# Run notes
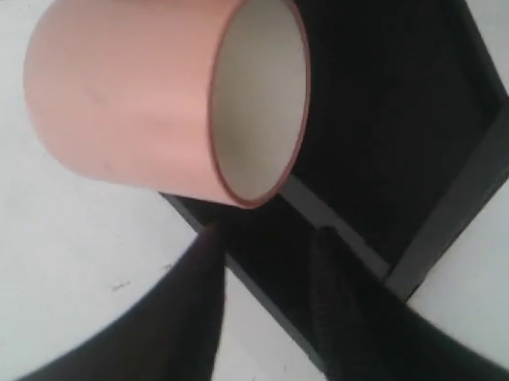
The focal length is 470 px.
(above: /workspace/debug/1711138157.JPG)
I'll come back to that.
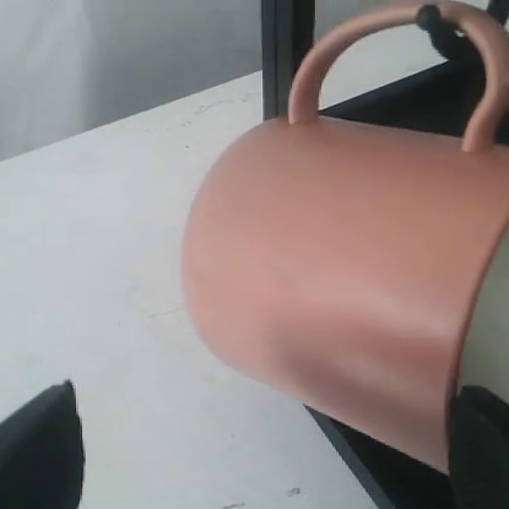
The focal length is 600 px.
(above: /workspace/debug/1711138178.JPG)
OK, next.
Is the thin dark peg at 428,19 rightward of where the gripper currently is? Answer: yes
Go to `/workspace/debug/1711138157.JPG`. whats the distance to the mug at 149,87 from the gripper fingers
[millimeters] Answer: 73 mm
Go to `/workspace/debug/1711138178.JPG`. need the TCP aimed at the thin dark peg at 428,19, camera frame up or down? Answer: up
